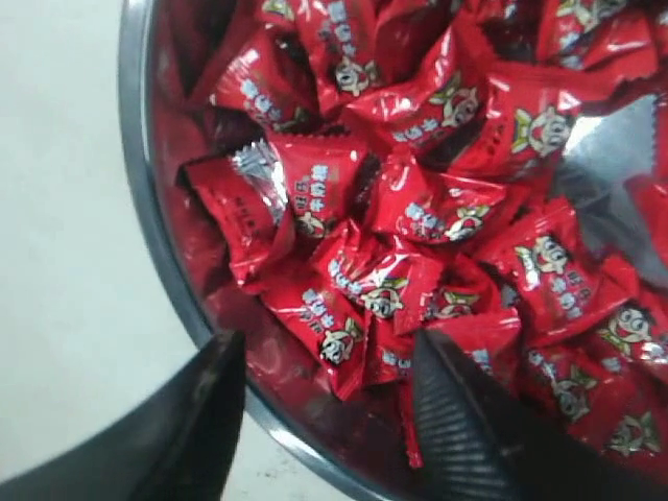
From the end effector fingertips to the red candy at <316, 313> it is 1.6 inches.
